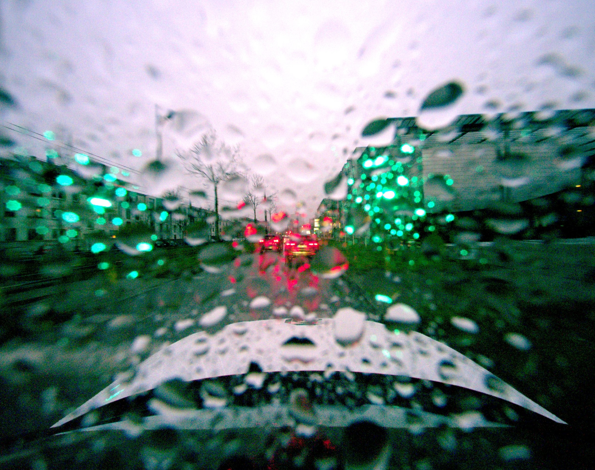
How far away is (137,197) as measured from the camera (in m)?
55.3

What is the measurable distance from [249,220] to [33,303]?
64.4 meters

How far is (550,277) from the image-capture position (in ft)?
20.7

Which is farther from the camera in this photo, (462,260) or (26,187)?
(26,187)

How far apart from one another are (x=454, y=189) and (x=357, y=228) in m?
28.8

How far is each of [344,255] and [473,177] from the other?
31.6 meters

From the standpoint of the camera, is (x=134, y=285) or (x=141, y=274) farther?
(x=141, y=274)

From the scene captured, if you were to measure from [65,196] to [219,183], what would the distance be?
1429 inches

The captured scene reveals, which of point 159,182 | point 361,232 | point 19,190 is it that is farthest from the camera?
point 361,232

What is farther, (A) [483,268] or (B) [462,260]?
(B) [462,260]

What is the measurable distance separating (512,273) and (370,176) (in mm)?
5564

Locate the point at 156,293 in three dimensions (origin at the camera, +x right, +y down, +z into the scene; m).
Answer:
(-3.77, 1.54, 6.22)

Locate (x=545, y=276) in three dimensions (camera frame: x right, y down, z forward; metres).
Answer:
(7.15, 1.16, 6.53)

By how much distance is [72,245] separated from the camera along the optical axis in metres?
8.16

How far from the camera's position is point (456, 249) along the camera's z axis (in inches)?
322

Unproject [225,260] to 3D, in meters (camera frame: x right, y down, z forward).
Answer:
(-4.16, 1.43, 13.39)

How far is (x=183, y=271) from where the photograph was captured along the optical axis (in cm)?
945

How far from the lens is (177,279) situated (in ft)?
28.5

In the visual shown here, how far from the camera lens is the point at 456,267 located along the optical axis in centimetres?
822

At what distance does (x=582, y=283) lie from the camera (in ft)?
18.1

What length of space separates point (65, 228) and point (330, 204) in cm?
4575

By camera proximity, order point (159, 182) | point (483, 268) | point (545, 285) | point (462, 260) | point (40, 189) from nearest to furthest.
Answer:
point (545, 285) < point (483, 268) < point (159, 182) < point (462, 260) < point (40, 189)

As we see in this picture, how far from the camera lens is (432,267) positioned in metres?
8.59
